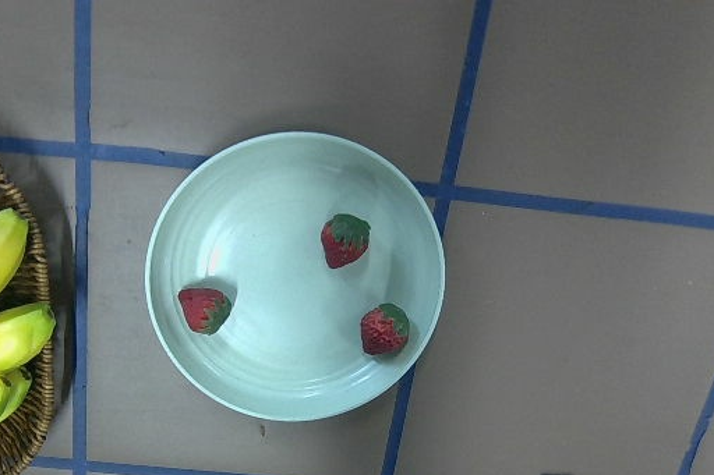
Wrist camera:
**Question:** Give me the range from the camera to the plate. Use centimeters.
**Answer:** 43.4cm

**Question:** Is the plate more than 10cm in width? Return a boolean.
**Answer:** True

